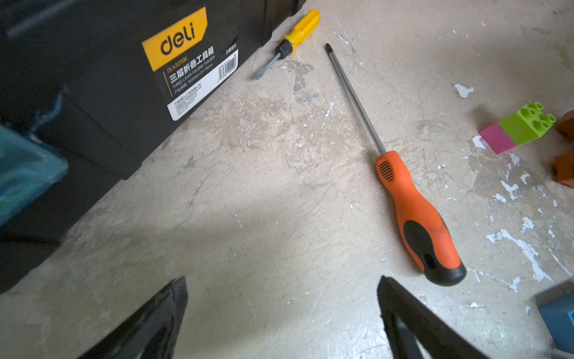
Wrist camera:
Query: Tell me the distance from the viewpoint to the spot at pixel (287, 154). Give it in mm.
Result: 192mm
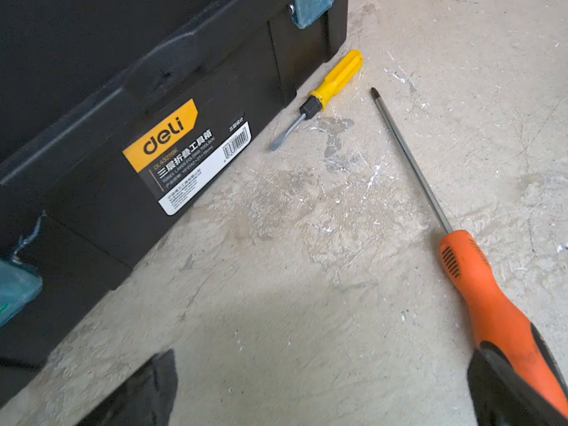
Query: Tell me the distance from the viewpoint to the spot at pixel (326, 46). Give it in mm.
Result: 292mm
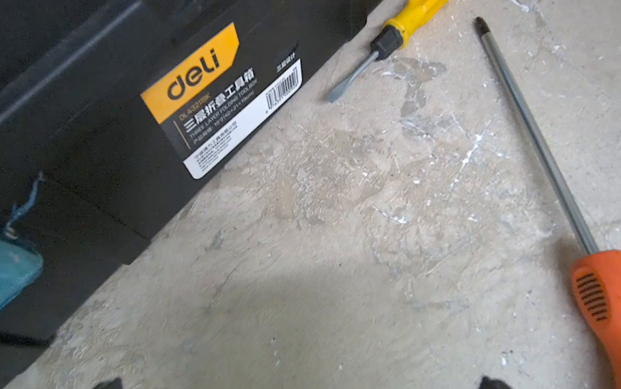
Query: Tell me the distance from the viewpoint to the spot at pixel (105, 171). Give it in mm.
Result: 149mm
